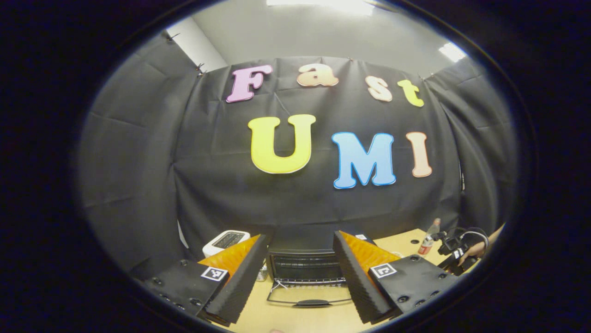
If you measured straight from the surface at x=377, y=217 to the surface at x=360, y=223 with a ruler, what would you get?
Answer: roughly 11.0 centimetres
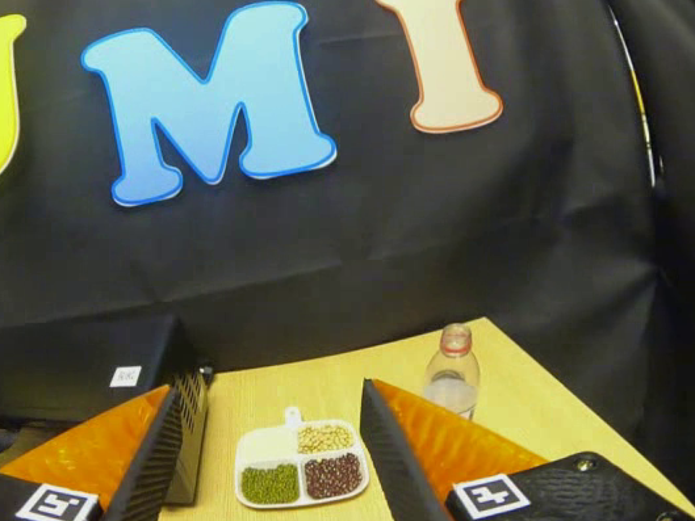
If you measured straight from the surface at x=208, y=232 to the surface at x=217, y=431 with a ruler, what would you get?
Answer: roughly 33.1 centimetres
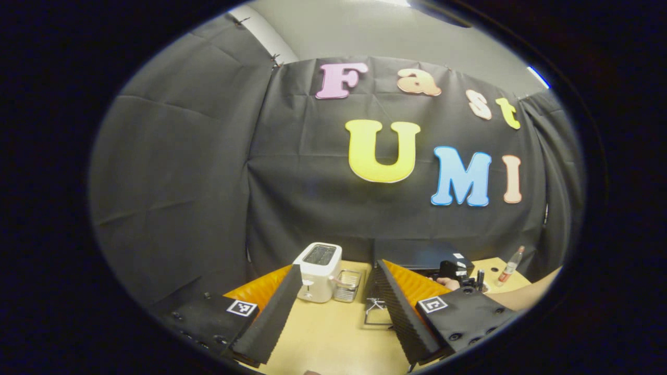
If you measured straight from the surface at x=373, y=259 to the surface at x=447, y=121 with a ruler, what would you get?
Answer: roughly 82.2 centimetres
